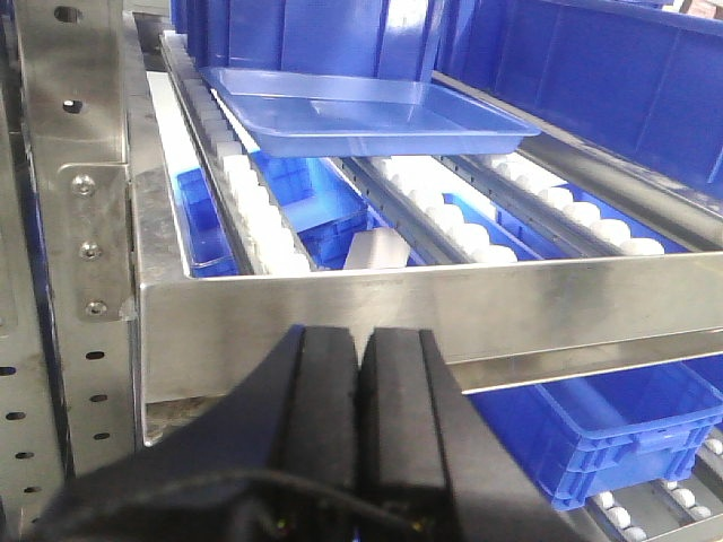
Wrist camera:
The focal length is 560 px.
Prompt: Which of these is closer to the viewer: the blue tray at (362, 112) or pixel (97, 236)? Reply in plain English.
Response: Of the blue tray at (362, 112) and pixel (97, 236), nearest the camera position is pixel (97, 236).

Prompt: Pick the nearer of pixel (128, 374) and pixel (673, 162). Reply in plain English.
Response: Pixel (128, 374) and pixel (673, 162) differ in depth, and the closer of them is pixel (128, 374).

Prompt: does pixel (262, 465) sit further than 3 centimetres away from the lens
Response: Yes.

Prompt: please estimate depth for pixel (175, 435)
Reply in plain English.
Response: Pixel (175, 435) appears at a camera distance of 7.4 centimetres.

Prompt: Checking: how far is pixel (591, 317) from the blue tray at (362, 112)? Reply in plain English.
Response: The actual distance between pixel (591, 317) and the blue tray at (362, 112) is close to 32.3 centimetres.

